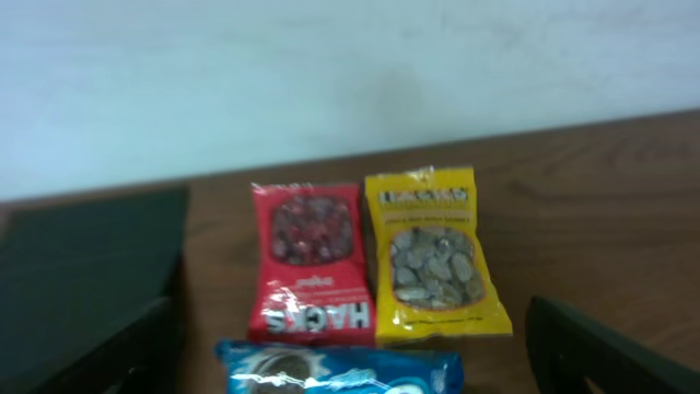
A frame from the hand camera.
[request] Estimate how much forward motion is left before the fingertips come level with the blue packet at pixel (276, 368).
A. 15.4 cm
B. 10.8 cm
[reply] B
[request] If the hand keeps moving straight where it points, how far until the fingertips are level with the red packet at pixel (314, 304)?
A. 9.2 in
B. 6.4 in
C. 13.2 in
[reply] B
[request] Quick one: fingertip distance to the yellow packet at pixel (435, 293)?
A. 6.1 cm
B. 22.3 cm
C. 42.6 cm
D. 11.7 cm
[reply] B
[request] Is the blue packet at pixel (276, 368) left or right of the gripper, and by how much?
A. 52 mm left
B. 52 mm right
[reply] A
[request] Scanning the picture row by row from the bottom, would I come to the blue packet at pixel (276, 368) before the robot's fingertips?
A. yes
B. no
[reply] A
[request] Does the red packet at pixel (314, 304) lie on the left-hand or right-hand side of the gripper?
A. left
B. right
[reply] A
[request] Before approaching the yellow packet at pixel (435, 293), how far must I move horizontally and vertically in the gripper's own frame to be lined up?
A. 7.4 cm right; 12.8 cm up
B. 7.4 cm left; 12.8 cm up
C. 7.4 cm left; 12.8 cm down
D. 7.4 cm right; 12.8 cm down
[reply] D
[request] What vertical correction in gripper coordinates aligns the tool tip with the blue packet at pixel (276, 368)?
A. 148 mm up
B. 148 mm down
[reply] B
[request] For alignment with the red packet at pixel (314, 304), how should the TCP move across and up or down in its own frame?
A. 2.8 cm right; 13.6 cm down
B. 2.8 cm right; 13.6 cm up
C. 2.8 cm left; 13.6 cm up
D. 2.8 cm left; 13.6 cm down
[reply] D
